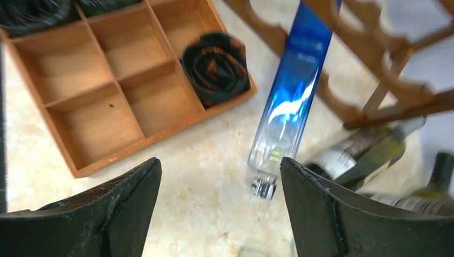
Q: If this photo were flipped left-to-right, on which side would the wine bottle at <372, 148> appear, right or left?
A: Left.
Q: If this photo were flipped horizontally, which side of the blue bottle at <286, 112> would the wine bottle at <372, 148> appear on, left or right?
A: Left.
